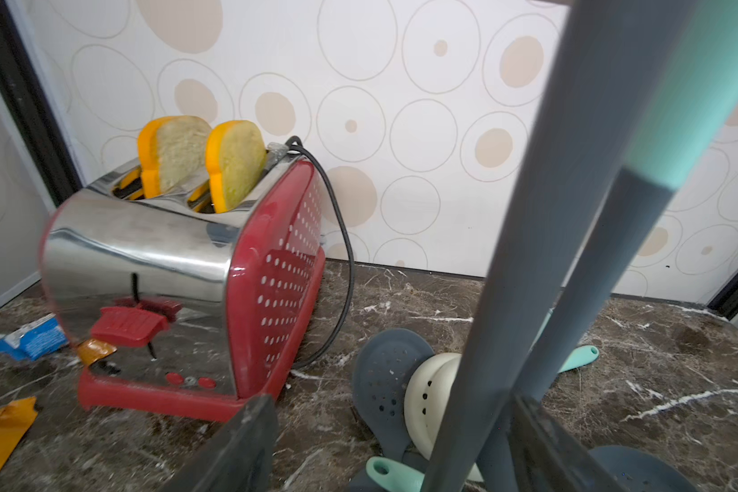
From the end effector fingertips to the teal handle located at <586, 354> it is 440mm.
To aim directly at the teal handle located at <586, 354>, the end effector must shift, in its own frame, down.
